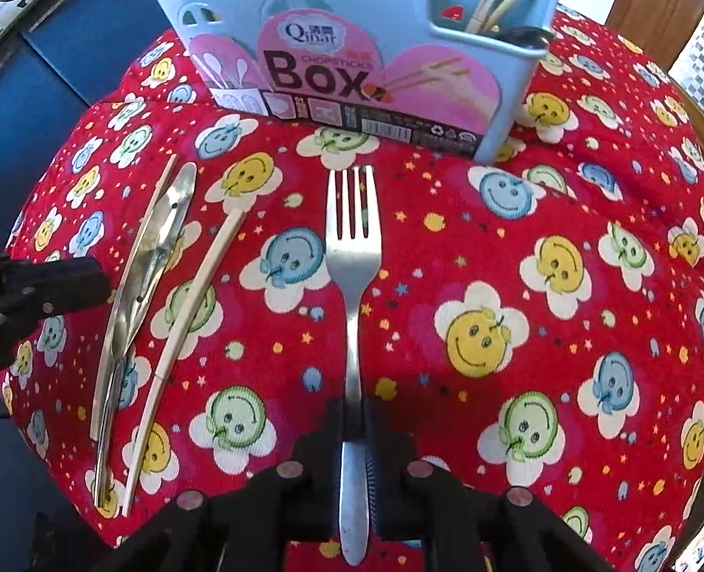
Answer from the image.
**Looking at this photo, is the spot at (x=472, y=378) or the spot at (x=622, y=216) farther from where the picture was taken?**
the spot at (x=622, y=216)

**how far away is the spot at (x=406, y=254) from the camera in this shot
[inches]**
5.5 inches

**Let me know whether the spot at (x=547, y=494) is farther from the camera than 2 inches. Return a boolean.**
true

**Out of the spot at (x=330, y=478) and the spot at (x=513, y=229), which is closer in?**
the spot at (x=330, y=478)

**depth from camera for the spot at (x=199, y=243)
[inches]**
6.0 inches

